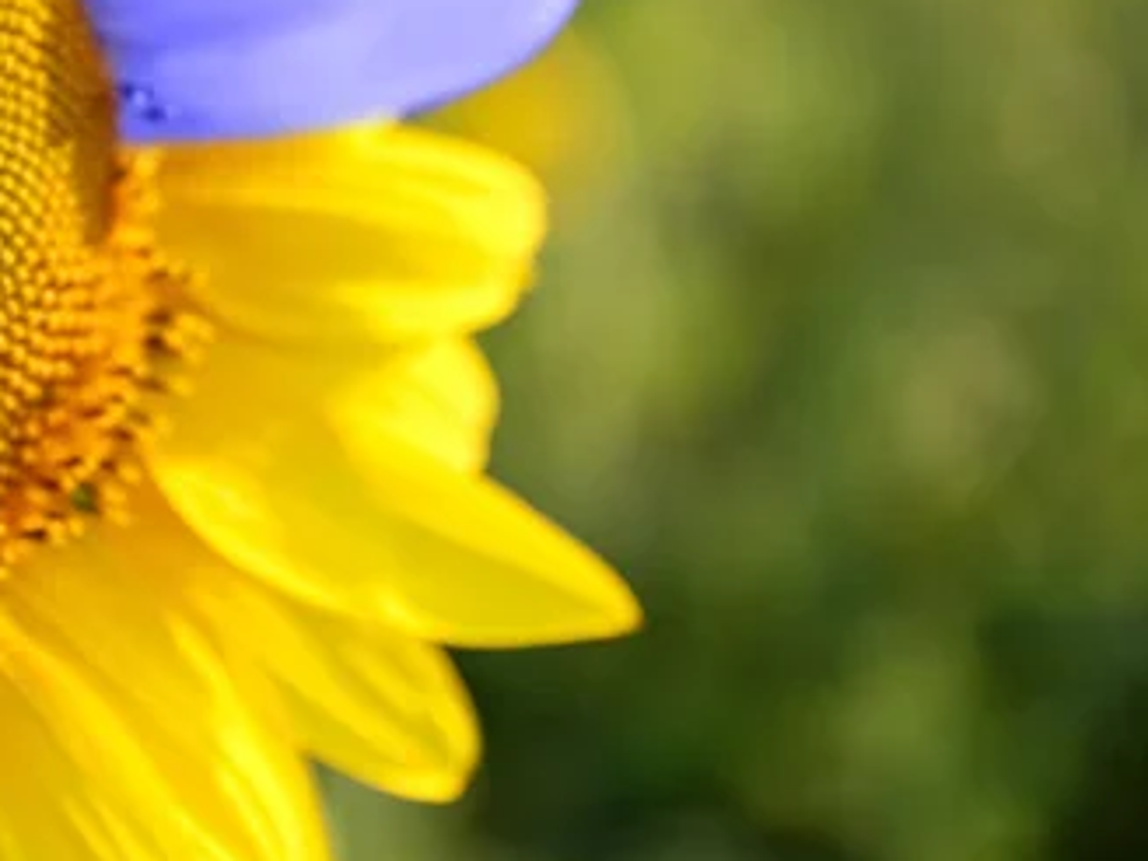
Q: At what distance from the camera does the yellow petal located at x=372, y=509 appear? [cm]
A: Estimated at 57.7 centimeters.
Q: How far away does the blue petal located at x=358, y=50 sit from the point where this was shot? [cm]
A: Its depth is about 55.5 centimeters.
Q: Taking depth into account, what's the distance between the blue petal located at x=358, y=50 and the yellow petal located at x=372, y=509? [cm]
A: Around 6.9 centimeters.
